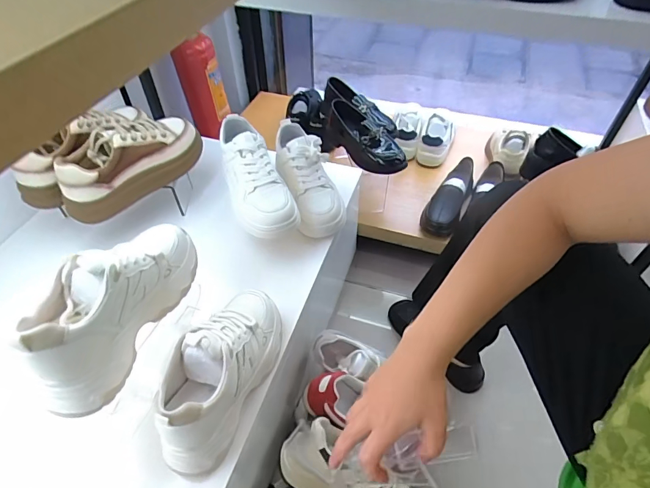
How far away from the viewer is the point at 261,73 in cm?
146.3

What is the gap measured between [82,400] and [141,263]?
5.73 inches

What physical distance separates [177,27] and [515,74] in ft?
6.35

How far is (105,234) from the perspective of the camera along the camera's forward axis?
2.493 feet

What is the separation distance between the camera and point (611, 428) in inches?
10.76

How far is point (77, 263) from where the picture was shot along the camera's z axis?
39.4cm

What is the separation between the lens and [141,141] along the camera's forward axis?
25.45 inches

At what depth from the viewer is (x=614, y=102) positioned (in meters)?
1.80

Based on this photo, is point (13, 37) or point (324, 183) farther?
point (13, 37)

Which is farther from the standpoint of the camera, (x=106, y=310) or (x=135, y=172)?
(x=135, y=172)

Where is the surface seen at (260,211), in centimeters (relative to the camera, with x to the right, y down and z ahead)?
(-10.0, -5.0, 62.9)

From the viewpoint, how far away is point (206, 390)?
475 millimetres

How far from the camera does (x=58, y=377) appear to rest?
1.232 feet

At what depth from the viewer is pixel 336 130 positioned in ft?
3.15

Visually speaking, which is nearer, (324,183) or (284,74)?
(324,183)

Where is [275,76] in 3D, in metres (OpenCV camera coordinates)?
(-0.189, -0.635, 1.534)

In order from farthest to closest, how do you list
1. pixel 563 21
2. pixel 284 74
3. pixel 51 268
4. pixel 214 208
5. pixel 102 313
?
pixel 284 74 → pixel 214 208 → pixel 51 268 → pixel 563 21 → pixel 102 313

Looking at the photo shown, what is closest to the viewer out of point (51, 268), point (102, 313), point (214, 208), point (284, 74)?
point (102, 313)

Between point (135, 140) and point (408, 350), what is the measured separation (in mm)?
528

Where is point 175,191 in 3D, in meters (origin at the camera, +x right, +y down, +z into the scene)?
(-0.269, -0.095, 0.729)

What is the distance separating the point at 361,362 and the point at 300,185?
317 millimetres

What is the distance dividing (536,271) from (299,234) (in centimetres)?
40.1

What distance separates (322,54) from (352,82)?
270 mm
